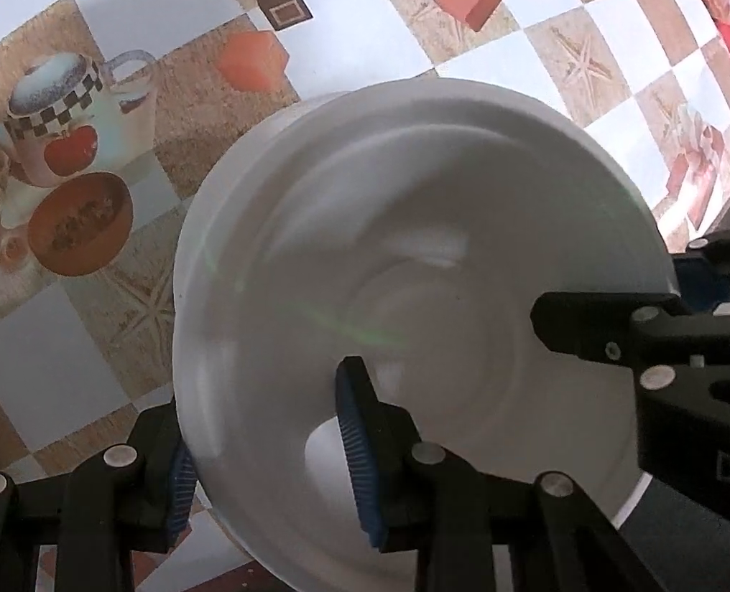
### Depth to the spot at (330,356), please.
12.7 centimeters.

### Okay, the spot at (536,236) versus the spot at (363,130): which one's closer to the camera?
The spot at (363,130).

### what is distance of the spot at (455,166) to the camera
11.3 centimeters.

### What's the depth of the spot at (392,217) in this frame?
12.1 centimeters.

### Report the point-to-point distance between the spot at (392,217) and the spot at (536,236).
4.5 centimeters.

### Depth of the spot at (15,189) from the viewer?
14.5 centimeters.

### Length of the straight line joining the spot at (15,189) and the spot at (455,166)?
18.0 centimeters.

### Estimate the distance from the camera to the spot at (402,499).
7.5 centimeters.

